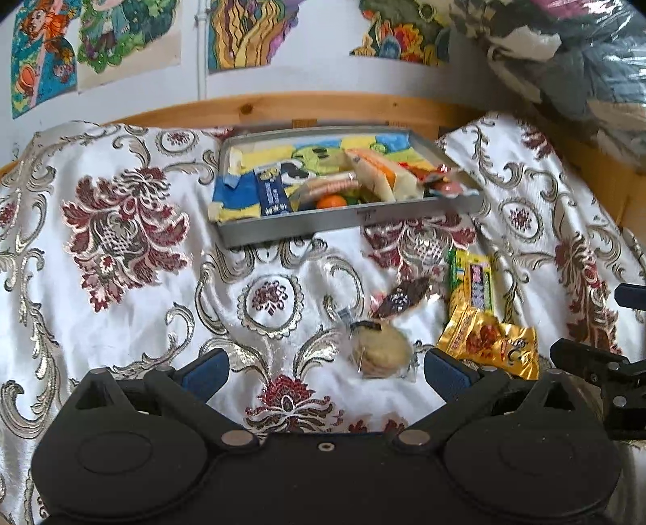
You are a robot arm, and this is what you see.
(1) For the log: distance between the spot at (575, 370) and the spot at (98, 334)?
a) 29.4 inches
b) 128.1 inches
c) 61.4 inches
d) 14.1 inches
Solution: d) 14.1 inches
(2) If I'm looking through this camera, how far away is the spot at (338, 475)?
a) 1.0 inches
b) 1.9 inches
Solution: b) 1.9 inches
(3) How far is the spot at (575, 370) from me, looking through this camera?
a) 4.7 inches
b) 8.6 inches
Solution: a) 4.7 inches
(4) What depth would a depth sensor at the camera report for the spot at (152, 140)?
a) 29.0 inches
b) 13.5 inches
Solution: b) 13.5 inches
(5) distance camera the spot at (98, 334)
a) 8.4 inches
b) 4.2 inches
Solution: a) 8.4 inches
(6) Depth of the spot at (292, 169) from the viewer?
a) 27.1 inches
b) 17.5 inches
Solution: b) 17.5 inches
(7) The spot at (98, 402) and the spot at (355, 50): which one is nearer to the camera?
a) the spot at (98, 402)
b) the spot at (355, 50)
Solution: a) the spot at (98, 402)
